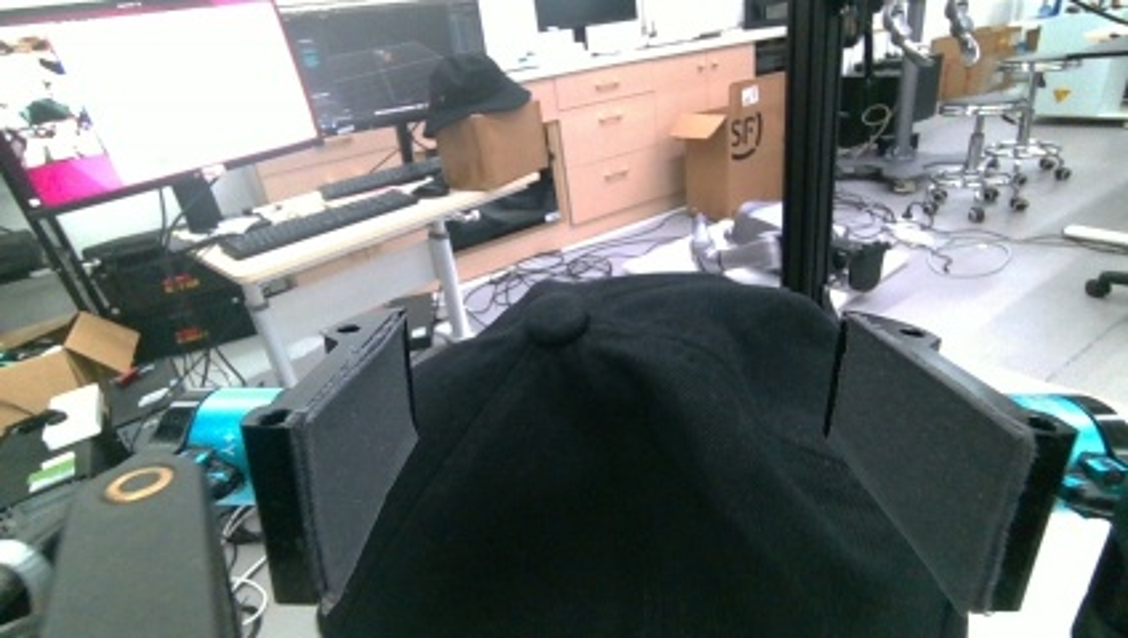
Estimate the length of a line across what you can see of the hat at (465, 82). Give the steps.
True size ≈ 14.2 cm
Edge pixels: (456, 56), (475, 112)
Size in pixels = sqrt((475 - 456)^2 + (112 - 56)^2) = 59 px
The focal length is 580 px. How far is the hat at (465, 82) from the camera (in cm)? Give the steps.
Depth = focal length * true size / size in pixels = 580 * 14.2 / 59 = 139.6 cm
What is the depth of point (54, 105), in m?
1.124
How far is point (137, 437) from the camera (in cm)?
126.0
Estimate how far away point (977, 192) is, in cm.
279.3
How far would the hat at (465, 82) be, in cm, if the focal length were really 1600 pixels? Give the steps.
Depth = focal length * true size / size in pixels = 1600 * 14.2 / 59 = 385.1 cm
